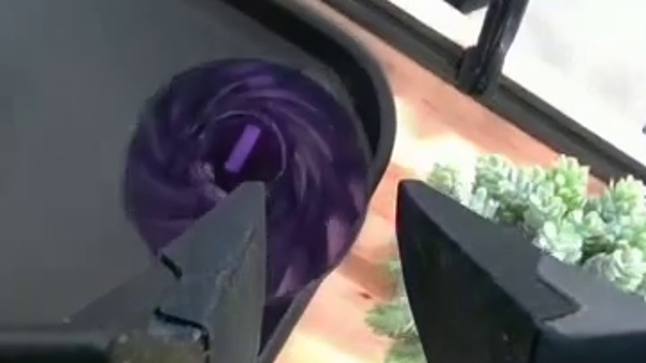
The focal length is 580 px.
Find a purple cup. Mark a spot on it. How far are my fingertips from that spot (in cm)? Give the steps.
Where the fingertips would meet: at (340, 203), depth ≈ 10.9 cm
Purple cup: at (242, 122), depth ≈ 21.6 cm
Forward = object depth − fingertip depth = 21.6 − 10.9 = 10.7 cm
Right of the fingertips ≈ -2.6 cm
Down from the fingertips ≈ -1.2 cm
Distance = √(forward² + right² + down²) = √(10.7² + (-2.6)² + (-1.2)²) = 11.1 cm
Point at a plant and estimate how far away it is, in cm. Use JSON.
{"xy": [603, 231], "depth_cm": 26.4}
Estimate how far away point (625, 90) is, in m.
1.249
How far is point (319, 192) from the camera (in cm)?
21.7
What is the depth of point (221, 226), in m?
0.083
